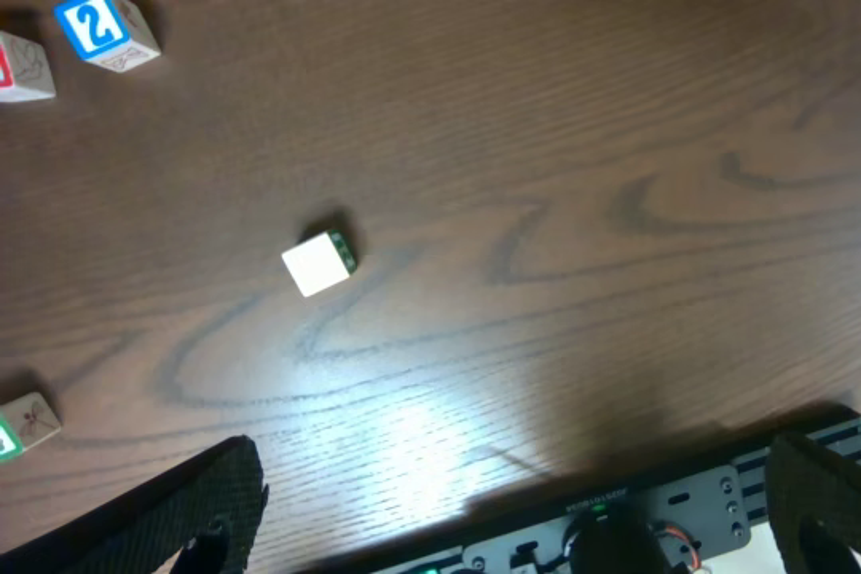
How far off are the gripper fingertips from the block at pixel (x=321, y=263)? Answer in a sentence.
The block at pixel (x=321, y=263) sits 24.4 cm from the gripper's fingertips.
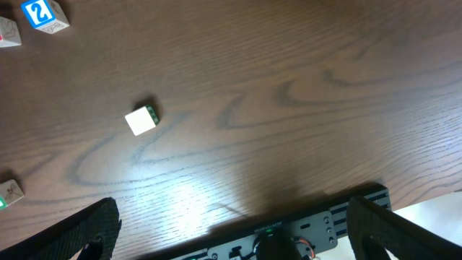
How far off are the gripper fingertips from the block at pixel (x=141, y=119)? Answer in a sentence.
The block at pixel (x=141, y=119) sits 24.5 cm from the gripper's fingertips.
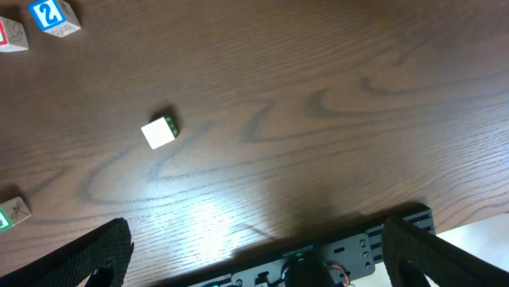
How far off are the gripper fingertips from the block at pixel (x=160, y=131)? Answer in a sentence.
The block at pixel (x=160, y=131) sits 24.4 cm from the gripper's fingertips.
